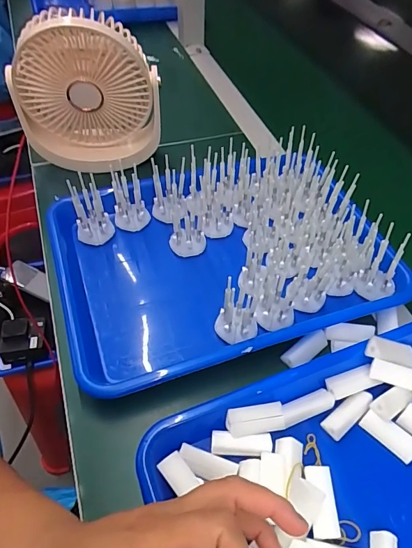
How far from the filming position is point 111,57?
0.450 meters

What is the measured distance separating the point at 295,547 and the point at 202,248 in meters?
0.285

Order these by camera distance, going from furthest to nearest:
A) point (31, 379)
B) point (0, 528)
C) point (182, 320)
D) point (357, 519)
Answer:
point (31, 379)
point (182, 320)
point (357, 519)
point (0, 528)

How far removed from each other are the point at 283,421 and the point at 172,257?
0.678 ft

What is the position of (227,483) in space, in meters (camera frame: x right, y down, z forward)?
(0.012, 0.116, 0.214)

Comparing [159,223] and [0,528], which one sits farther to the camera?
[159,223]

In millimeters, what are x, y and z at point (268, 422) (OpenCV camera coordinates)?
(49, 117, 307)

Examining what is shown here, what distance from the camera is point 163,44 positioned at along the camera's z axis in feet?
2.512

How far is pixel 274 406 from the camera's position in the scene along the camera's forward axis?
0.314 metres

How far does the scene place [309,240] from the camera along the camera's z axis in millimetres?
424

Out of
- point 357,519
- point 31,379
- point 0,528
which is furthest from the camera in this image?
point 31,379

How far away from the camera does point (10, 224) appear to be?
91.4 cm

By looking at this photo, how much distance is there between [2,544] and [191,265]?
0.921 feet

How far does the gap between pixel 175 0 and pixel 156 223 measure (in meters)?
0.549

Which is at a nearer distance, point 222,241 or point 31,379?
point 222,241

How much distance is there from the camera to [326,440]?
31.2cm

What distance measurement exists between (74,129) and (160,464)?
1.346 ft

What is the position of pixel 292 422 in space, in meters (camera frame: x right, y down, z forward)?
(0.070, 0.120, 0.314)

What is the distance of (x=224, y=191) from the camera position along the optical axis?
0.479 metres

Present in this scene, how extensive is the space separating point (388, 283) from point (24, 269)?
654 mm

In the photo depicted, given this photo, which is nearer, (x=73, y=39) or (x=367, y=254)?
(x=367, y=254)

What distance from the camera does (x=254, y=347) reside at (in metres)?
0.337

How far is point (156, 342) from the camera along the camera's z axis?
1.206 feet
